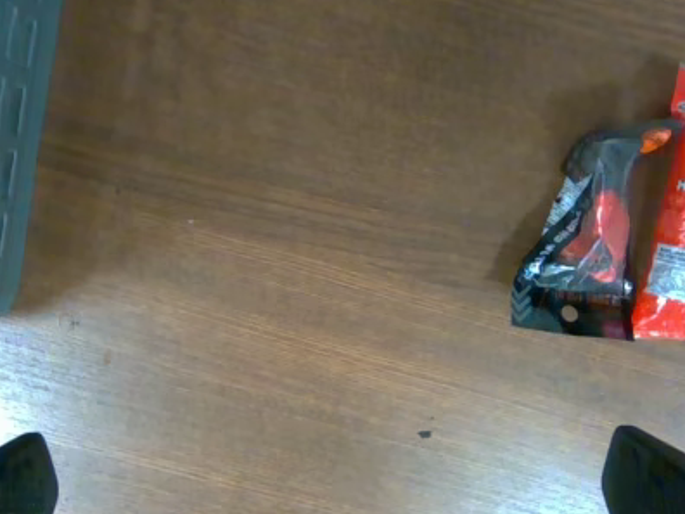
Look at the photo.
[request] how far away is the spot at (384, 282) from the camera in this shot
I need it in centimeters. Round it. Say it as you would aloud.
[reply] Thirty-six centimetres.
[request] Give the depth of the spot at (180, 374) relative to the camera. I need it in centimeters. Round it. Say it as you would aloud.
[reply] Thirty-seven centimetres.
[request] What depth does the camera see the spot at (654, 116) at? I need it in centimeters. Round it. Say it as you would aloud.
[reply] Thirty-five centimetres.
